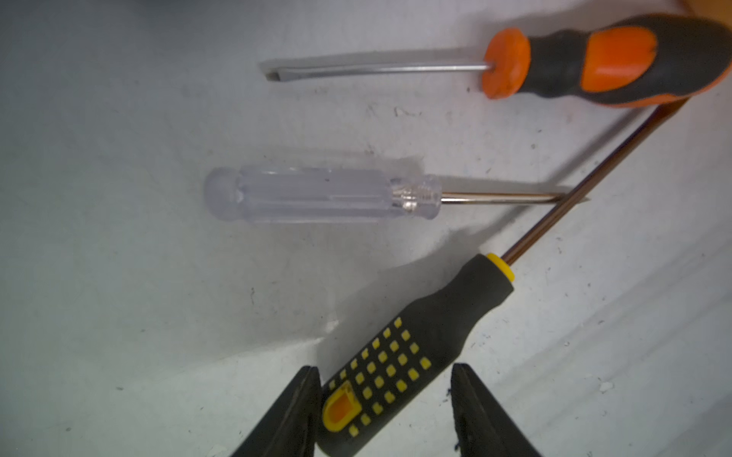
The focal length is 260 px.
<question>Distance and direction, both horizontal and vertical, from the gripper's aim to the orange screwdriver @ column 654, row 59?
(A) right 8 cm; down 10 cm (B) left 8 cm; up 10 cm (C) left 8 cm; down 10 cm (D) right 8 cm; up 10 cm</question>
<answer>D</answer>
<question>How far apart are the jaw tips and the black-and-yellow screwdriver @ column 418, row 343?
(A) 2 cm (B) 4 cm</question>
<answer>A</answer>
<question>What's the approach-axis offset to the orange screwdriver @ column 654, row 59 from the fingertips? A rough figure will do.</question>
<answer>3 cm</answer>
